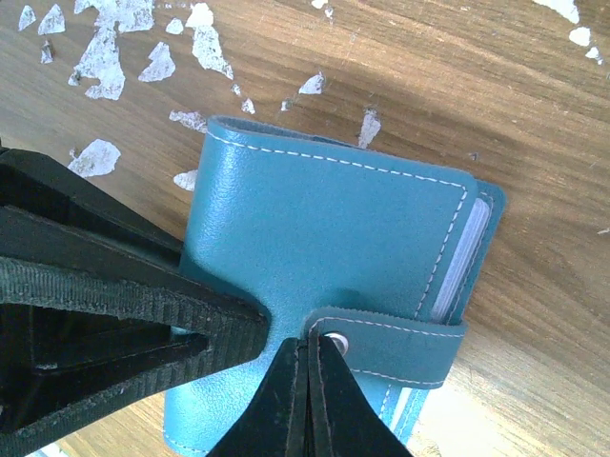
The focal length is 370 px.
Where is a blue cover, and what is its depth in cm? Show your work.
Position in the image: (337, 233)
Edge pixels: (212, 287), (461, 338)
Apparent span = √((461 − 212)² + (338 − 287)²) = 254 px
Physical span ≈ 6.6 cm
Distance = focal length × physical span / apparent span = 370 × 6.6 / 254 = 9.6 cm
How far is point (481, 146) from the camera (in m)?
0.108
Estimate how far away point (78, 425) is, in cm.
9.2
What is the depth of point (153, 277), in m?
0.088
